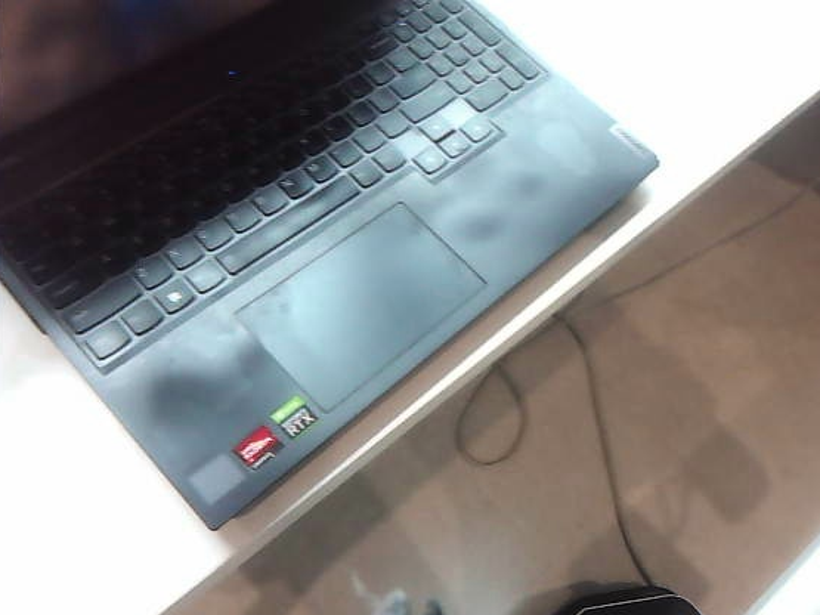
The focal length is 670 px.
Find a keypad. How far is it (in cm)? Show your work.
Location: (259, 161)
Endpoints: (41, 296), (505, 39)
Apparent span = sqrt((505 - 41)^2 + (296 - 39)^2) = 530 px
Physical span ≈ 33.7 cm
Distance from the camera = focal length * physical span / apparent span = 670 * 33.7 / 530 = 42.6 cm
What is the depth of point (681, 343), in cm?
131.2
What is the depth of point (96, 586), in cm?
31.5
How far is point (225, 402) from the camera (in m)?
0.342
